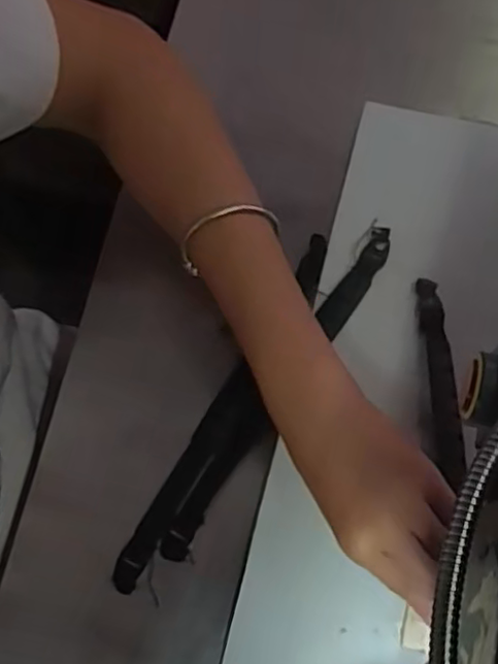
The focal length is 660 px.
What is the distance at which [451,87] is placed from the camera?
1.492 feet

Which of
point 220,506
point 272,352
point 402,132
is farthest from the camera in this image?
point 402,132

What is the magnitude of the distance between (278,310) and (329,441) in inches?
2.77

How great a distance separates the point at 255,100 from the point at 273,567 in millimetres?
301

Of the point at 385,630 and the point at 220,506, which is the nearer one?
the point at 385,630

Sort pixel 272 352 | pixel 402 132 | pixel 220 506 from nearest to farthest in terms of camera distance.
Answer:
pixel 272 352
pixel 220 506
pixel 402 132

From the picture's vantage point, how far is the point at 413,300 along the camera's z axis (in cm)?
40.2

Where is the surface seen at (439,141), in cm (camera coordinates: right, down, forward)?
(12.6, -12.1, 44.6)

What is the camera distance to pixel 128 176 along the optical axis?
38.0 centimetres

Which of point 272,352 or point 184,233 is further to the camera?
point 184,233

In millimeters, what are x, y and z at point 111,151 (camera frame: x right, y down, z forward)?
(-72, -94, 377)

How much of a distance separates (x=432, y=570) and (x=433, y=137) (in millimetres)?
283

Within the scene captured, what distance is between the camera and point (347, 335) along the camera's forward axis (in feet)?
1.28

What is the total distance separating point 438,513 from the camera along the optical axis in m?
0.30

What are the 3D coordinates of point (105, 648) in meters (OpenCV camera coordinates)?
(-0.077, 0.171, 0.344)

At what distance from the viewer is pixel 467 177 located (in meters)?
0.43

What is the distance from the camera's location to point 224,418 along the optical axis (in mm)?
379

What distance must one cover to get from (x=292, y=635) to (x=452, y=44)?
394 mm

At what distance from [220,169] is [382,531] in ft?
0.68

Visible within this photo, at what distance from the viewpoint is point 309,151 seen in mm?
452

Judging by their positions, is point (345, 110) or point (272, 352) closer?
point (272, 352)

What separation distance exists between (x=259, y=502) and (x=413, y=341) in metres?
0.13

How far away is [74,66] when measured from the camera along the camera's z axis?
1.181 feet
